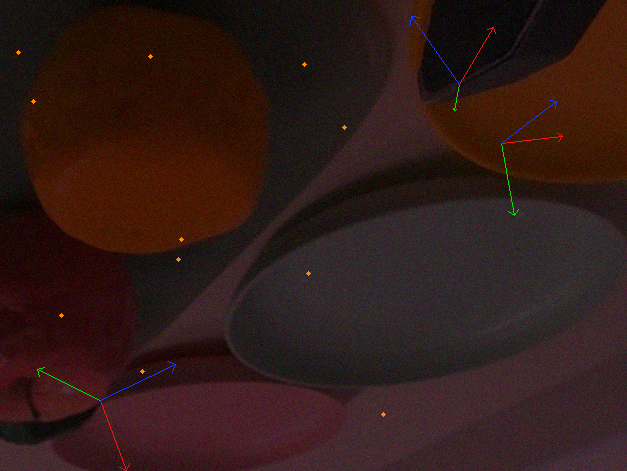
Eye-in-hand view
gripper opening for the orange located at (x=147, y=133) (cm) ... 7
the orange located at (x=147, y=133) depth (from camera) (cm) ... 17
